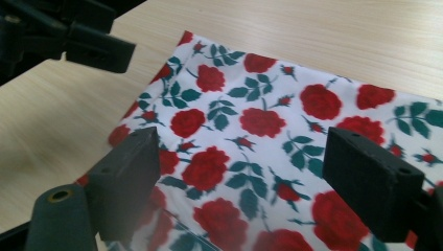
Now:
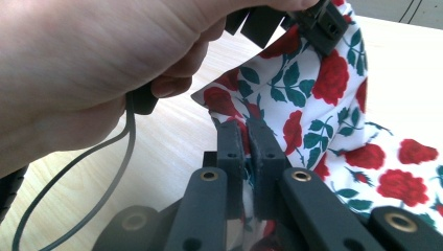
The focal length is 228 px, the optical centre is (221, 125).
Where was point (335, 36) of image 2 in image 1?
moved
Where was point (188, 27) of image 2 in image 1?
out of view
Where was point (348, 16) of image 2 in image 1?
moved
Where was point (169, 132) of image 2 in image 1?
[94, 92]
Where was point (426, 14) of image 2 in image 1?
out of view
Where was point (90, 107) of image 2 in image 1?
out of view
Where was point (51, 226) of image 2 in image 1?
out of view
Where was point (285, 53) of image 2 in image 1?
moved
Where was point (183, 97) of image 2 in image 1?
hidden
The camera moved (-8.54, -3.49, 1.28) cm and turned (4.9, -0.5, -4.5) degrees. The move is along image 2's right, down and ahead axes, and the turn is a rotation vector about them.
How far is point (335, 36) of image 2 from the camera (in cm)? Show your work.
In image 1: it moved, so can't triangulate
Estimated depth: about 12.9 cm
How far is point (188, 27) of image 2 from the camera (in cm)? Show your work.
In image 1: out of view, so can't triangulate
Estimated depth: about 7.6 cm
